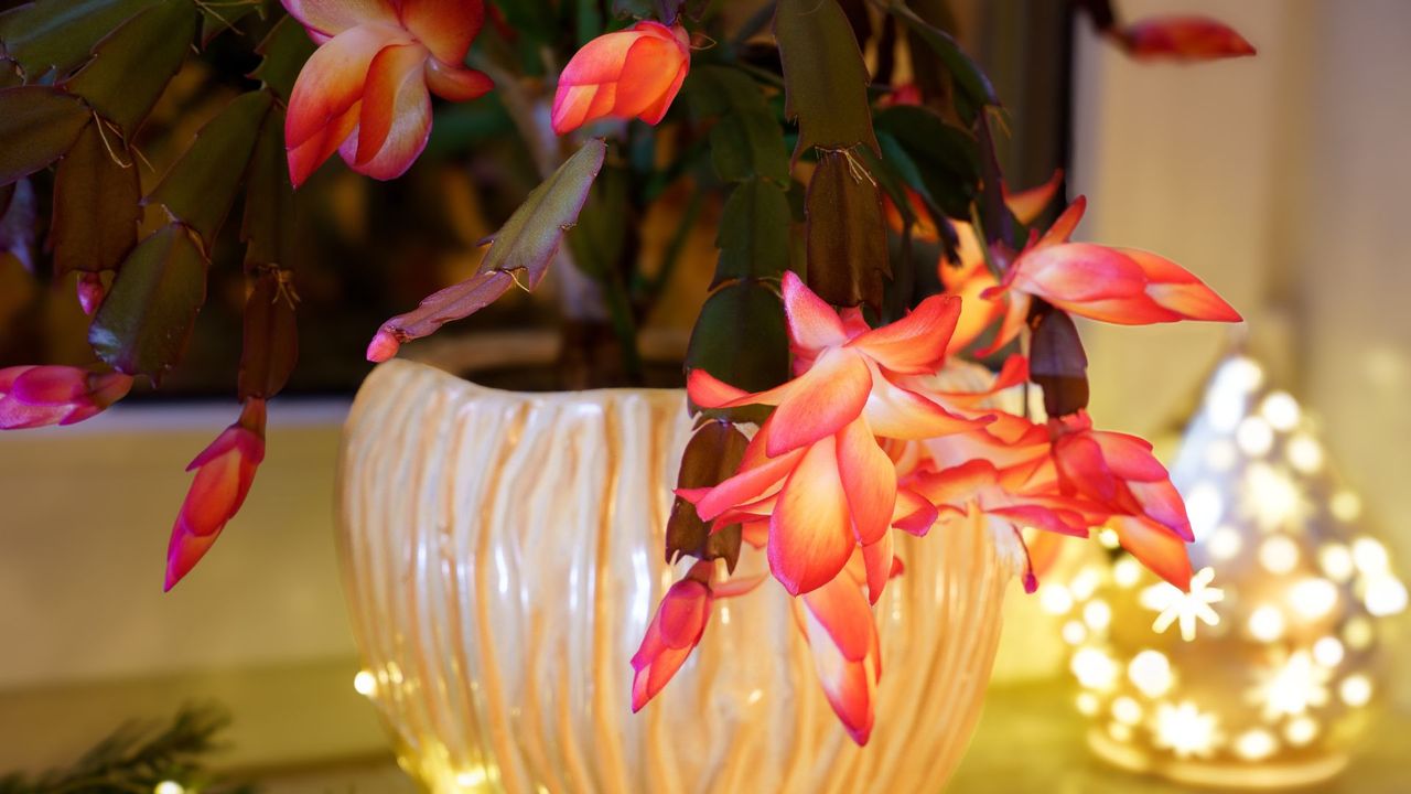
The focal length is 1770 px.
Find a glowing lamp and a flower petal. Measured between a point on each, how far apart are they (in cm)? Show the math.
Glowing lamp: pixel (1239, 611), depth ≈ 63.3 cm
Flower petal: pixel (810, 523), depth ≈ 36.3 cm
Offset in the image plane ≈ 17.7 cm
Depth offset = 63.3 - 36.3 = 27.0 cm
Total distance = √(offset in the image plane² + depth offset²) = √(17.7² + 27.0²) = 32.3 cm
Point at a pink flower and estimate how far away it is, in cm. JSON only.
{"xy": [835, 431], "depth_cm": 35.8}
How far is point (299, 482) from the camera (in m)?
0.684
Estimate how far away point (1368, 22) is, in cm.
76.3
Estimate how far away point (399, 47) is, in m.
0.405
